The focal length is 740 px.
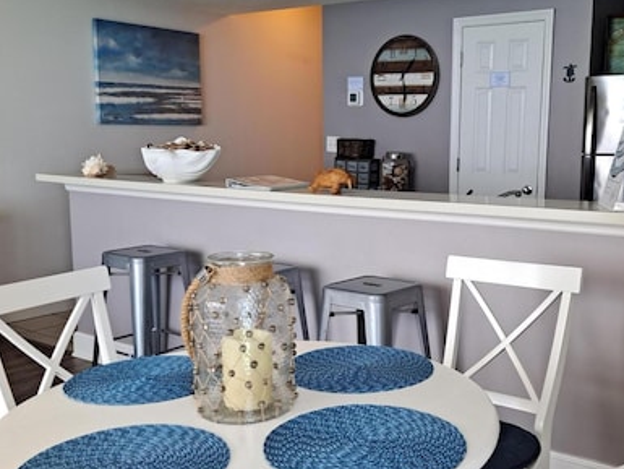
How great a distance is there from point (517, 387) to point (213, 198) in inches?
66.9

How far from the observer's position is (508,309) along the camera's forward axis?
2.65m

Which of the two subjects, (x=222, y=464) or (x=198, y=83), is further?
(x=198, y=83)

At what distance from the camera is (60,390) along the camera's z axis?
5.54 feet

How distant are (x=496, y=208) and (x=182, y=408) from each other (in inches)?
56.2

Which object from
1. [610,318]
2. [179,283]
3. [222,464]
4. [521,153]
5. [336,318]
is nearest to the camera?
[222,464]

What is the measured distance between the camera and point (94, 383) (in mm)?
1695

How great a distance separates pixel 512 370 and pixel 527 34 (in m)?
3.03

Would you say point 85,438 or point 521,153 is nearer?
point 85,438

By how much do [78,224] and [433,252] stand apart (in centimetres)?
238

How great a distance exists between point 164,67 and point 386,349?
14.3 feet

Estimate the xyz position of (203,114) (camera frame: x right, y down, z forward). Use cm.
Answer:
(-86, -96, 608)

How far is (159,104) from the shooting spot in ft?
19.0

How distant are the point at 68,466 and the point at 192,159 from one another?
7.97 ft

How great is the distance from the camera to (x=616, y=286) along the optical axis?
2.41 m

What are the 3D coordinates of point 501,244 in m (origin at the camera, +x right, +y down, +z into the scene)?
(0.69, 0.04, 2.66)

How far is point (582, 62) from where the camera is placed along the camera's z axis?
187 inches

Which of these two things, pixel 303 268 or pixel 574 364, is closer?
pixel 574 364

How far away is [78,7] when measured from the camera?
17.4 feet

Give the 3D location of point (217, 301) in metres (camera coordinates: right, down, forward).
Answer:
(-0.18, 0.13, 1.48)

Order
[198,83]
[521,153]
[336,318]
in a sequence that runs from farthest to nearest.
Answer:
1. [198,83]
2. [521,153]
3. [336,318]

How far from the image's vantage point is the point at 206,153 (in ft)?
11.8

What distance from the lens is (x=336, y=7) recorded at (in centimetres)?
602
